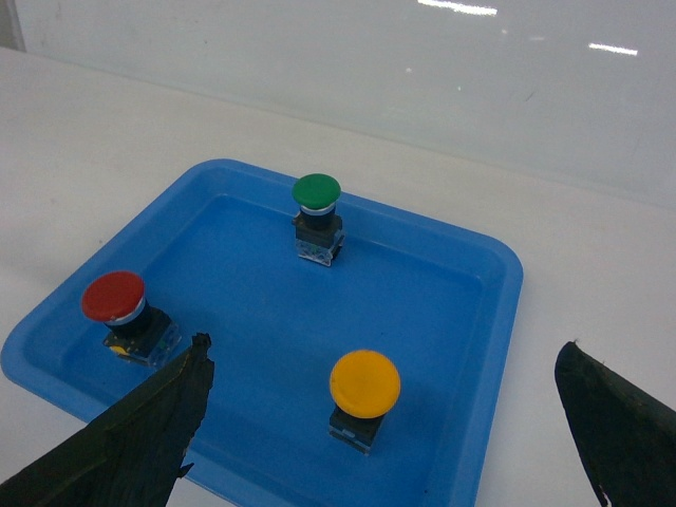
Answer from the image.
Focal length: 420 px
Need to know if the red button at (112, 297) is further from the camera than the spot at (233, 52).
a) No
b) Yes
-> a)
